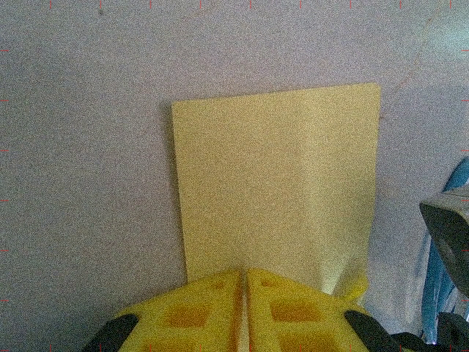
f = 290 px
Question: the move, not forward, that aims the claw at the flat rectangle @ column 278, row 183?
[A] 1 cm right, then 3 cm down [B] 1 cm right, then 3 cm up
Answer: [B] 1 cm right, then 3 cm up

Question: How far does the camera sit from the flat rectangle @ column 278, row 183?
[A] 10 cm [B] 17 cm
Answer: [A] 10 cm

